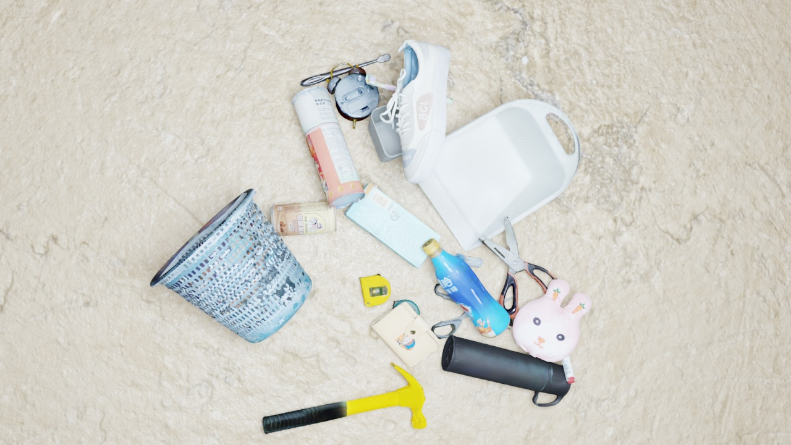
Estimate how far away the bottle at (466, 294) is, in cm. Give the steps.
Edge pixels: (425, 242), (495, 336)
Actual span parallel to the image plane ~ 21.8 cm
Span in the image = sqrt((495 - 425)**2 + (336 - 242)**2) = 117 px
Focal length ~ 570 px
Depth = focal length * actual span / span in the image = 570 * 21.8 / 117 = 106.2 cm
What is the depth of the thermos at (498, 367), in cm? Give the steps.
Edge pixels: (442, 351), (568, 391)
Actual span parallel to the image plane ~ 25.1 cm
Span in the image = sqrt((568 - 442)**2 + (391 - 351)**2) = 132 px
Depth = focal length * actual span / span in the image = 570 * 25.1 / 132 = 108.4 cm
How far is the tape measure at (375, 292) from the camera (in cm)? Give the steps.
Edge pixels: (372, 275), (379, 305)
Actual span parallel to the image plane ~ 5.8 cm
Span in the image = sqrt((379 - 372)**2 + (305 - 275)**2) = 31 px
Depth = focal length * actual span / span in the image = 570 * 5.8 / 31 = 106.6 cm
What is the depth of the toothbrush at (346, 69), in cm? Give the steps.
Edge pixels: (300, 84), (390, 55)
Actual span parallel to the image plane ~ 18.1 cm
Span in the image = sqrt((390 - 300)**2 + (84 - 55)**2) = 95 px
Depth = focal length * actual span / span in the image = 570 * 18.1 / 95 = 108.6 cm
